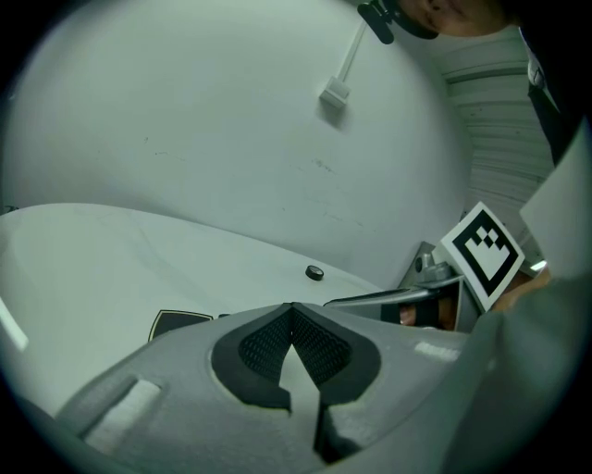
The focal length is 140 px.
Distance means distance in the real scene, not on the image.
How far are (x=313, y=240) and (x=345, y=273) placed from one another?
17.7cm

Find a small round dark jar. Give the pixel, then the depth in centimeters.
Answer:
(315, 271), 37.1 centimeters

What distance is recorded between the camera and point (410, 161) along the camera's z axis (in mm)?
567

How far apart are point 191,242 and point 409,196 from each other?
3.244ft

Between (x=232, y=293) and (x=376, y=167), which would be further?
(x=376, y=167)

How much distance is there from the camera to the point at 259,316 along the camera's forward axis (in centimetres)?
8.4

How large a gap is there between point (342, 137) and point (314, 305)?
561 mm

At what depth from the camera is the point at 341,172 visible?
1.594 feet

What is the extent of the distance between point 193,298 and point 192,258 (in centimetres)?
10.8

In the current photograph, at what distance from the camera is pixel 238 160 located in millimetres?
381

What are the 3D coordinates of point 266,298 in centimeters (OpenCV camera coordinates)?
(-4.9, 11.4, 23.7)

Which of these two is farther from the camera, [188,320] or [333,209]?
[333,209]

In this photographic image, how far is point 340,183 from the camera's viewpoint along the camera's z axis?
19.69 inches

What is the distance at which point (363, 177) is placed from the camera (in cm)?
51.9

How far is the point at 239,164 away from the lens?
0.386 m

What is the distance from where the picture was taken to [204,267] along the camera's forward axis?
24.3 cm

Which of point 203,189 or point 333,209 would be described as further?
point 333,209

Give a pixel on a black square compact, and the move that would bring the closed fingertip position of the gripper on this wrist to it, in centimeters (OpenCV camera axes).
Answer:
[176, 323], offset (-13.3, 4.1, -0.3)

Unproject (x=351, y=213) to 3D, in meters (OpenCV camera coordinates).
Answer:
(0.239, -0.091, 0.558)
